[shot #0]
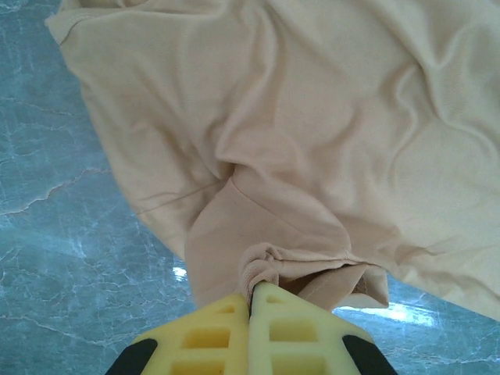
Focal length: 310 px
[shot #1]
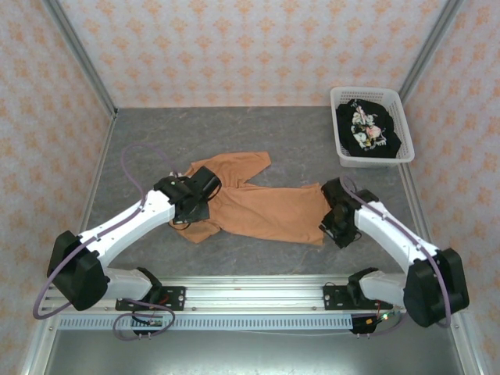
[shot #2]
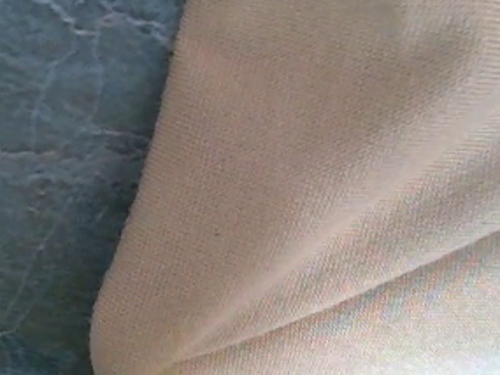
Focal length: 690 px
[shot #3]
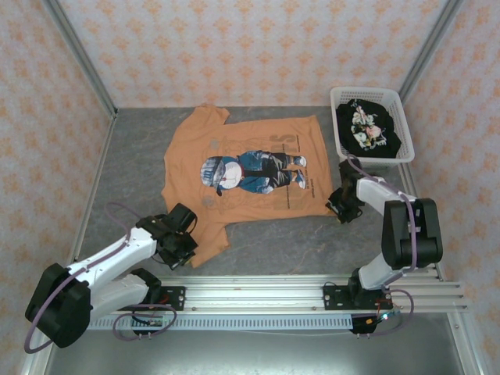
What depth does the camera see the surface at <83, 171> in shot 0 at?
Around 20cm
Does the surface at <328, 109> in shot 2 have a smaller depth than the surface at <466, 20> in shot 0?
Yes
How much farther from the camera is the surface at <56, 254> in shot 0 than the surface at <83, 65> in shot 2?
14cm
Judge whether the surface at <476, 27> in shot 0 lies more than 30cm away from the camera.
No
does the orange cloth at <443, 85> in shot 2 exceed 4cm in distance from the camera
Yes
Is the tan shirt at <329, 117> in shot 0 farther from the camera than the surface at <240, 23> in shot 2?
Yes
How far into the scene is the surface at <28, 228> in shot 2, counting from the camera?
Around 8cm
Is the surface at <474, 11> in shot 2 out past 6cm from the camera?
Yes
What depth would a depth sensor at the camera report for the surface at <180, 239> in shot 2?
Around 9cm
